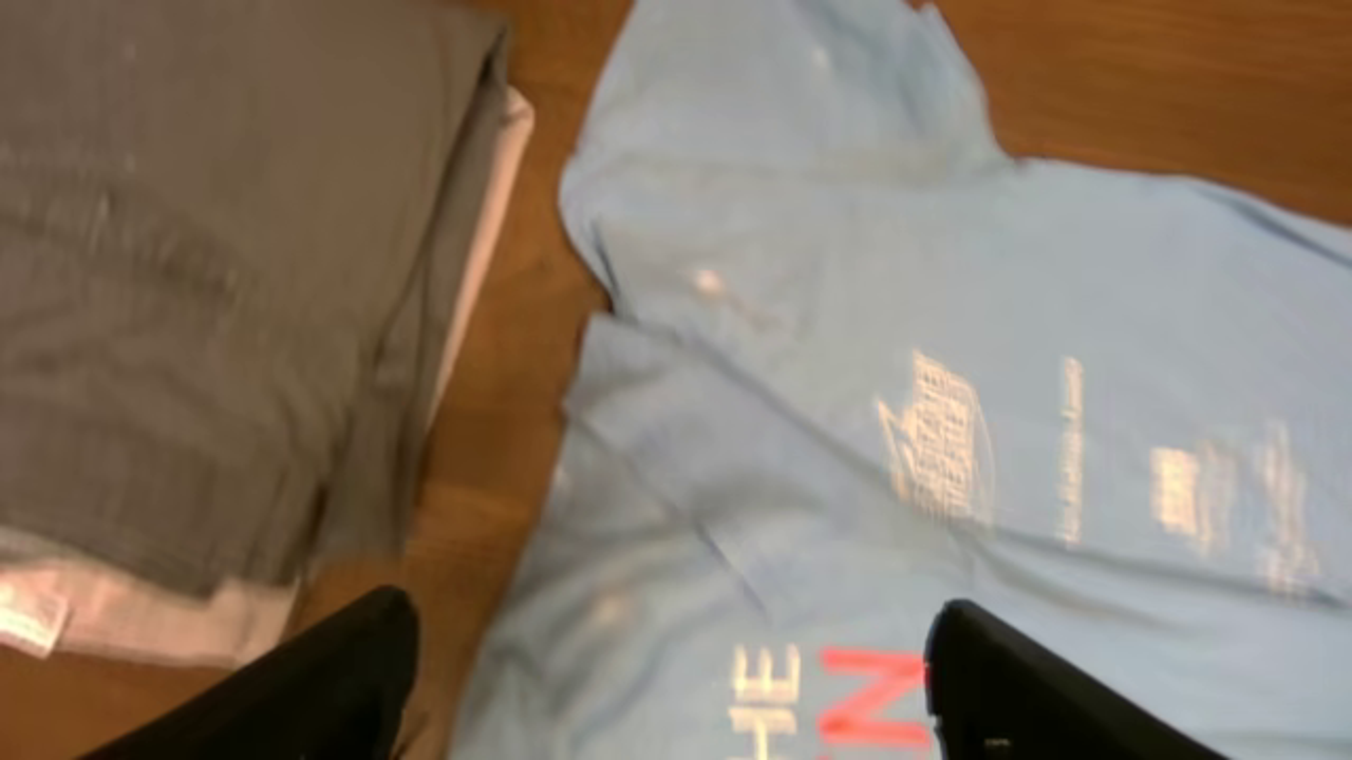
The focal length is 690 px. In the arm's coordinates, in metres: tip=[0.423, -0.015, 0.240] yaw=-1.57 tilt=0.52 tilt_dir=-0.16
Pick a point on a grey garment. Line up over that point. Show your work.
Grey garment: pixel (246, 140)
Where the gripper would land: (629, 477)
Gap right in the picture ≈ -0.155 m
Gap up in the picture ≈ 0.136 m
Picture right, in the arm's axes = (cos(yaw), sin(yaw)) = (cos(-1.57), sin(-1.57)) = (0.001, -1.000)
Picture up, in the arm's axes = (-sin(yaw), cos(yaw)) = (1.000, 0.001)
Move = gap right × picture right + gap up × picture up = -0.155 × (0.001, -1.000) + 0.136 × (1.000, 0.001) = (0.136, 0.155) m
Goal = tip + move = (0.423, -0.015) + (0.136, 0.155) = (0.559, 0.140) m
Length of the move = √(0.136² + 0.155²) = 0.206 m
Lined up before moving (within 0.02 m)? 0.206 ≥ 0.02, so no
